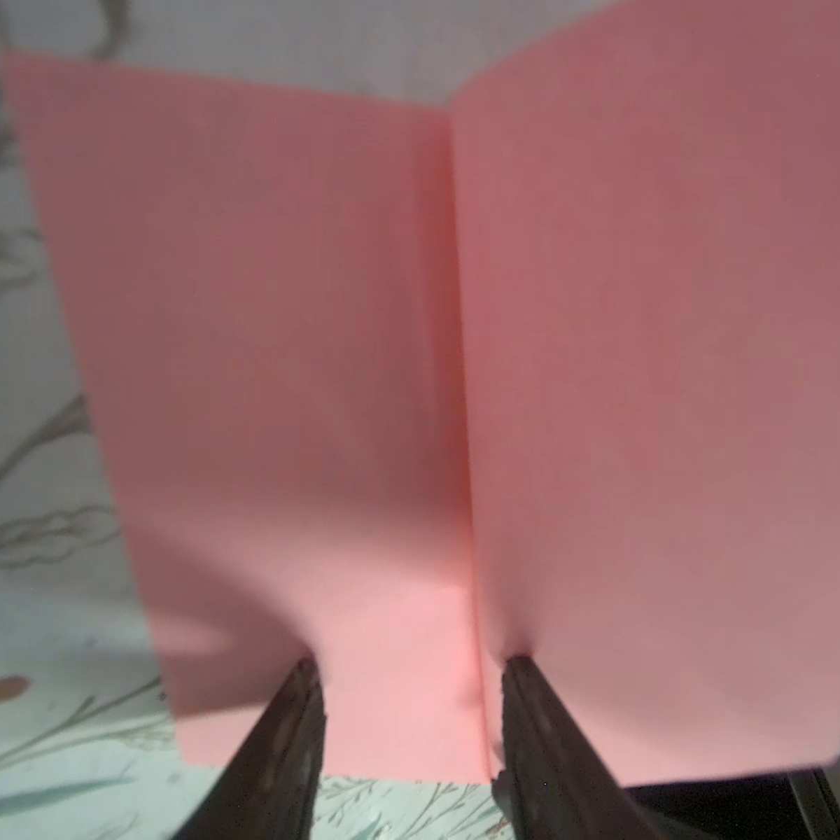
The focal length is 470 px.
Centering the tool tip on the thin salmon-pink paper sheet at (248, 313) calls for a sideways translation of 20 millimetres to the left.
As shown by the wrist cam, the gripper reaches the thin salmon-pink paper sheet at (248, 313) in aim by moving up.
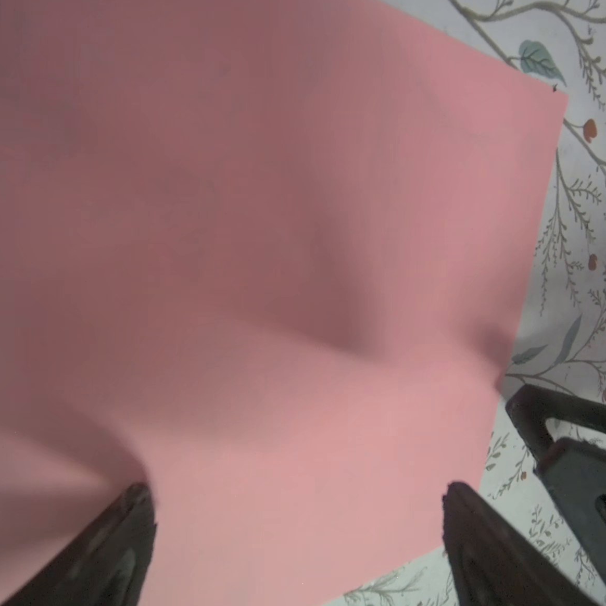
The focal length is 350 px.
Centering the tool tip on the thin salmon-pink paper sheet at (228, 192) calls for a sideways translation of 17 millimetres to the left.
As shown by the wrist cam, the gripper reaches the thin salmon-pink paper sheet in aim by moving up.
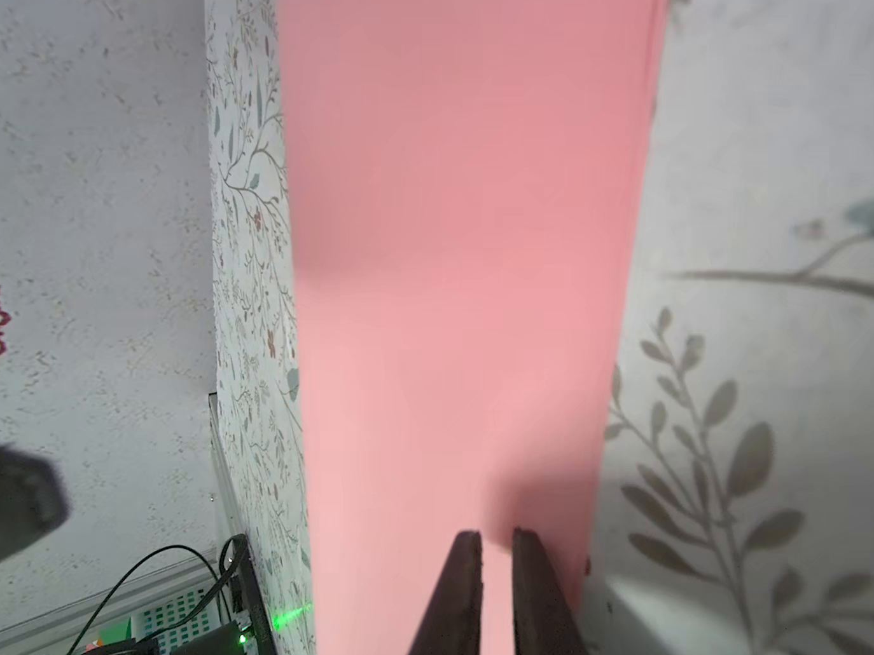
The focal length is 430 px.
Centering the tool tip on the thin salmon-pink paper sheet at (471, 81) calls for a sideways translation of 4 millimetres to the left.
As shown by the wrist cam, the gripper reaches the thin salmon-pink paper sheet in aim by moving up.
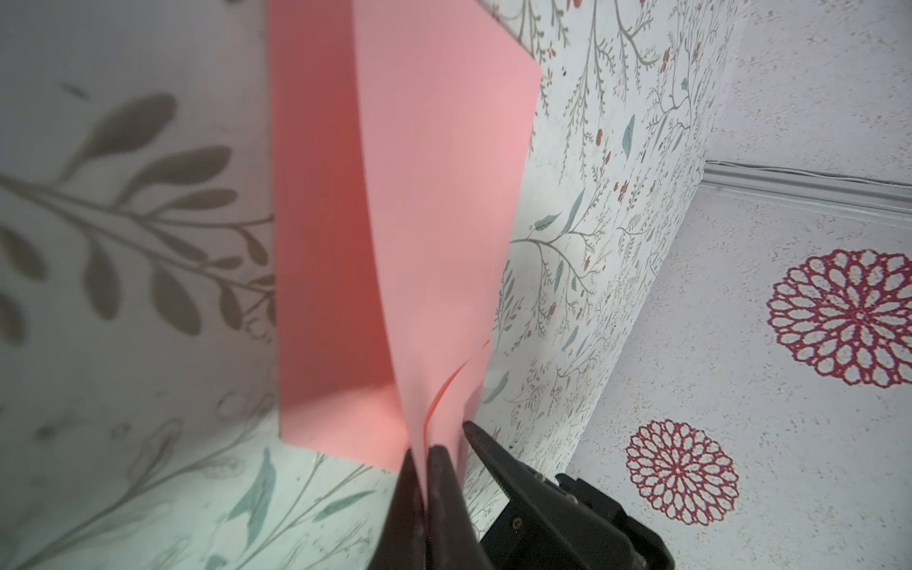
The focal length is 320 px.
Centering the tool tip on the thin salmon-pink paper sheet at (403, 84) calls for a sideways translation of 5 millimetres to the left.
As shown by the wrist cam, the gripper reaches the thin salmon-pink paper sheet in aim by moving up.
